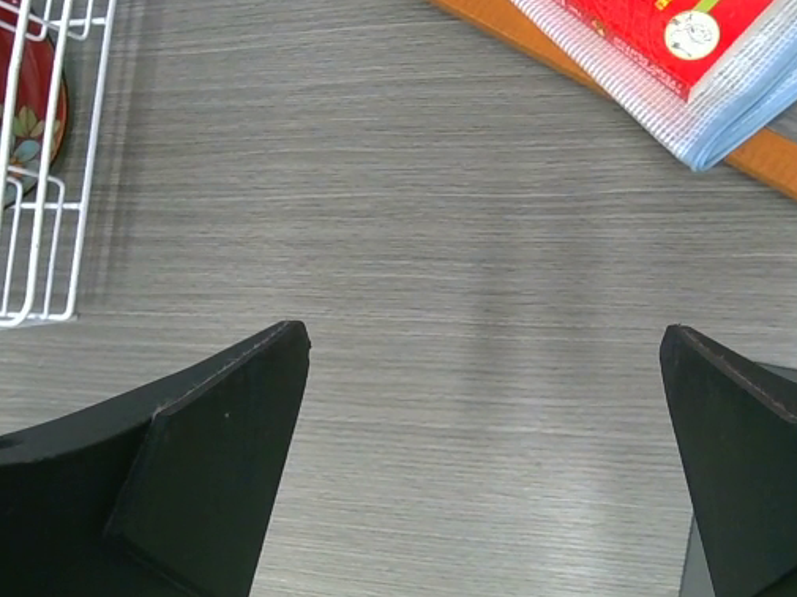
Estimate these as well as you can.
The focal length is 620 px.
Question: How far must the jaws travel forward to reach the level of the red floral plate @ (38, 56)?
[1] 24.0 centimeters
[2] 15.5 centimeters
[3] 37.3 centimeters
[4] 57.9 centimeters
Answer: 1

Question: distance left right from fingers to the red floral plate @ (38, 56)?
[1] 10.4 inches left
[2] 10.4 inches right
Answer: 1

